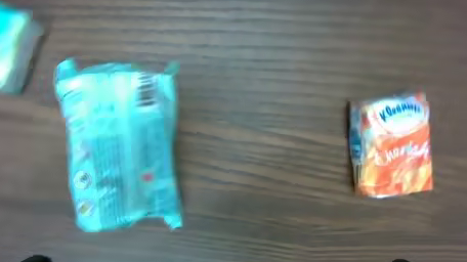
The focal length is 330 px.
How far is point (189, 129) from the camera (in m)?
0.25
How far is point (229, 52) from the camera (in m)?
0.24
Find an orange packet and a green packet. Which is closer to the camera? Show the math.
Orange packet: pixel (389, 120), depth ≈ 24.0 cm
Green packet: pixel (117, 97), depth ≈ 21.4 cm
Depths: 21.4 < 24.0
Closer to the camera: green packet
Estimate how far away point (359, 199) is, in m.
0.27
